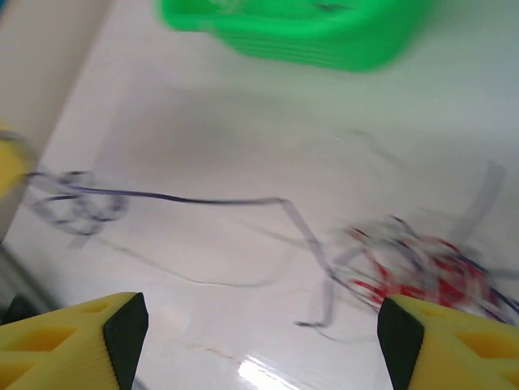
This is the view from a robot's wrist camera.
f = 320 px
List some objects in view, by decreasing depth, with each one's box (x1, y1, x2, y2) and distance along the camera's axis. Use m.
dark blue wire: [27, 171, 347, 287]; 0.448 m
dark blue wire: [390, 215, 418, 238]; 0.221 m
dark blue wire: [391, 240, 425, 275]; 0.216 m
green plastic basket: [158, 0, 434, 72]; 0.208 m
red wire bundle: [346, 228, 498, 309]; 0.195 m
dark blue wire: [455, 254, 519, 314]; 0.178 m

